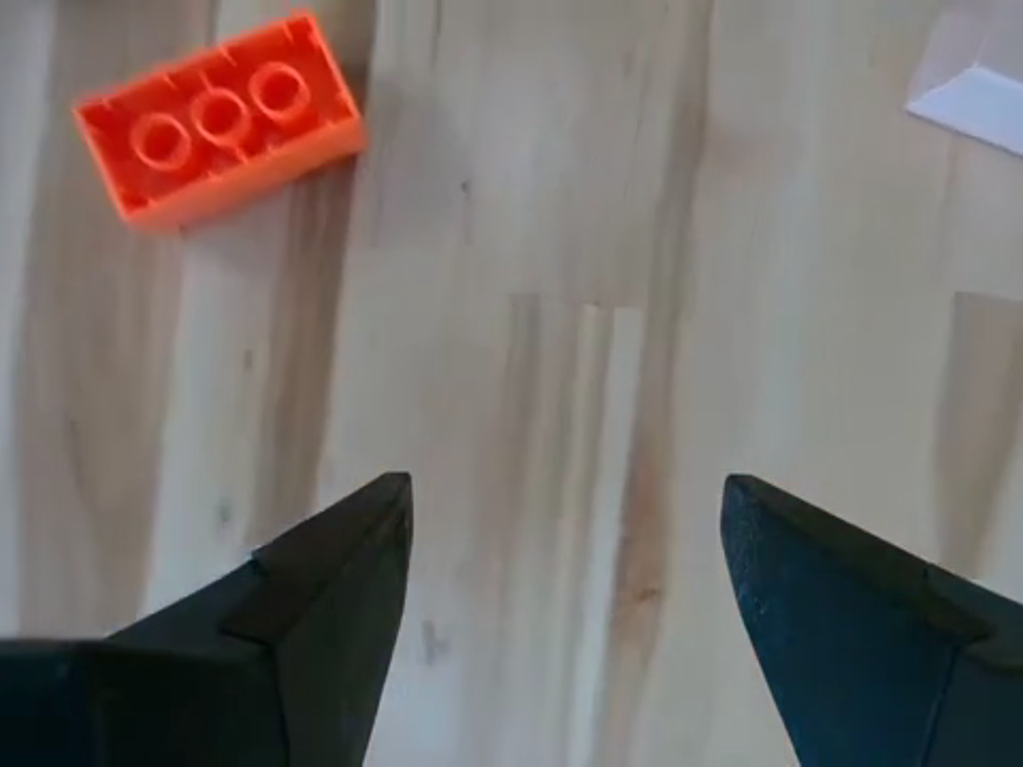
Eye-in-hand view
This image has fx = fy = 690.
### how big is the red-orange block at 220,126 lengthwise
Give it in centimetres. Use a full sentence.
Lengthwise, the red-orange block at 220,126 comes in at around 6.4 cm.

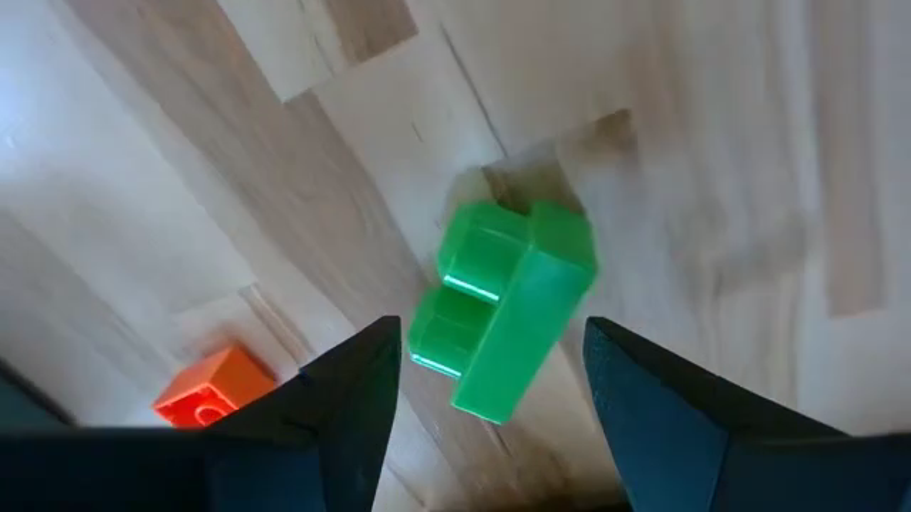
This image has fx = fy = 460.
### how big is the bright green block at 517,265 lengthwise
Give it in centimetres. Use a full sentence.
Lengthwise, the bright green block at 517,265 comes in at around 5.8 cm.

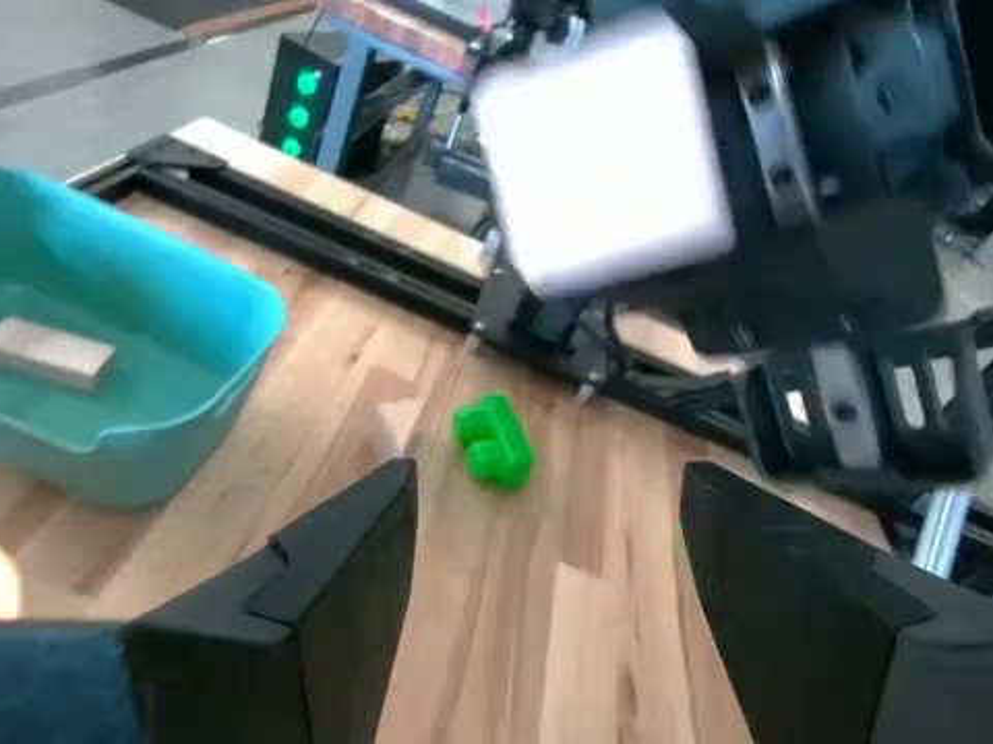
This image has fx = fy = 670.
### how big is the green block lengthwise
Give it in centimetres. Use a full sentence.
Lengthwise, the green block comes in at around 6.5 cm.

